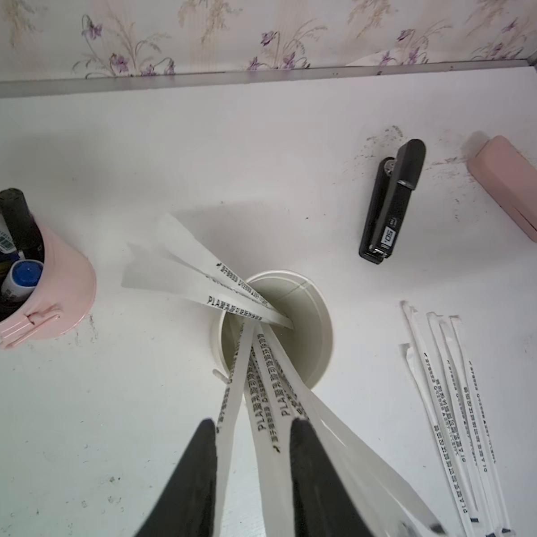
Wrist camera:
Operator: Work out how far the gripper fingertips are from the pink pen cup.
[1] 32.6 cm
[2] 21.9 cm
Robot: 2
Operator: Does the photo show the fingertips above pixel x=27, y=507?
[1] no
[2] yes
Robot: 2
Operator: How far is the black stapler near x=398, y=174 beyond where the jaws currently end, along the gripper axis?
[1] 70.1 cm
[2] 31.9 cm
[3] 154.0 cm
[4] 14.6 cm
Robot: 2
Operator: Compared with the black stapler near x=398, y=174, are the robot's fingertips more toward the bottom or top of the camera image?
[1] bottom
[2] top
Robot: 1
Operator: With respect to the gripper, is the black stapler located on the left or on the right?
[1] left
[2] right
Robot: 2
